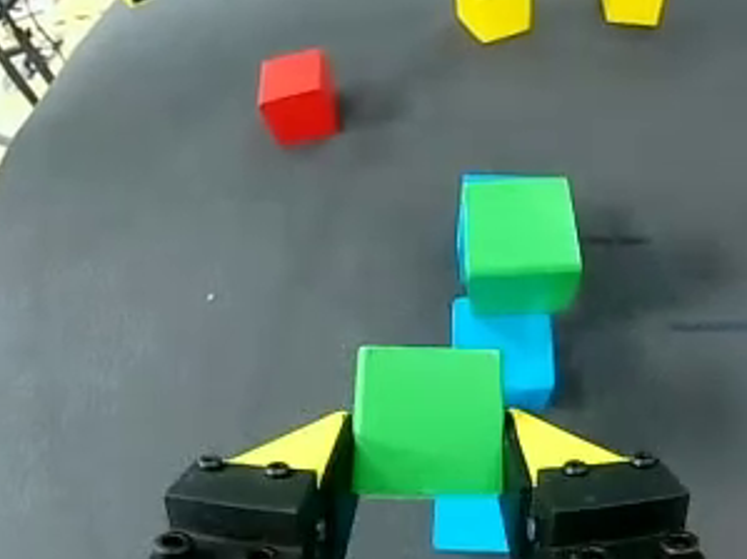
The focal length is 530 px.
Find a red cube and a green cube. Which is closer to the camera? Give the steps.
Red cube: pixel (298, 108), depth ≈ 22.8 cm
Green cube: pixel (425, 408), depth ≈ 9.9 cm
Compare the depths: 9.9 < 22.8
Answer: green cube
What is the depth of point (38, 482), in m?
0.157
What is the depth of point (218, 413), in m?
0.174
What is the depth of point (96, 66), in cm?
30.8
